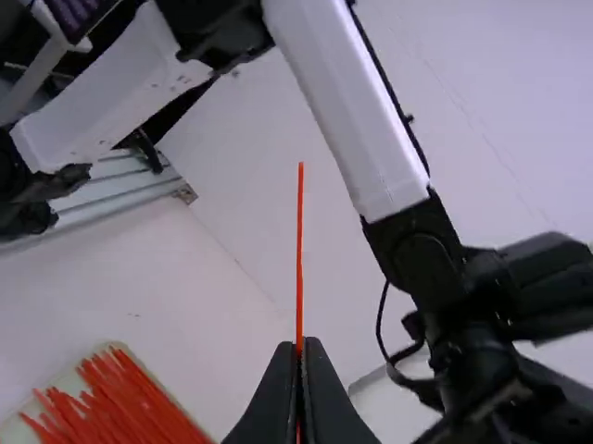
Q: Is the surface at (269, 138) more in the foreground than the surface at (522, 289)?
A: no
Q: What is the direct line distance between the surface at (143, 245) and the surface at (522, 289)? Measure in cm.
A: 61.9 cm
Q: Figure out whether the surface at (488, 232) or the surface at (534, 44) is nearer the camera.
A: the surface at (534, 44)
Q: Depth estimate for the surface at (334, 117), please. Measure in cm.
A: 25.3 cm
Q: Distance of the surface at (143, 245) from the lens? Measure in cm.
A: 67.9 cm
